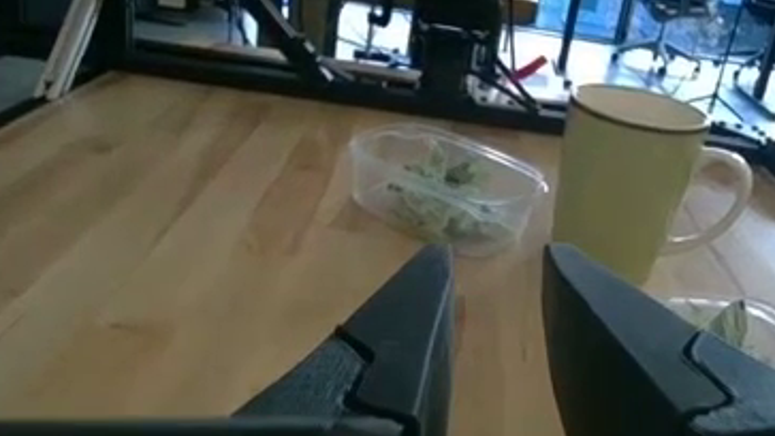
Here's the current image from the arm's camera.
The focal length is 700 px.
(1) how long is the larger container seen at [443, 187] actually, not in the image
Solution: Roughly 14.2 centimeters.
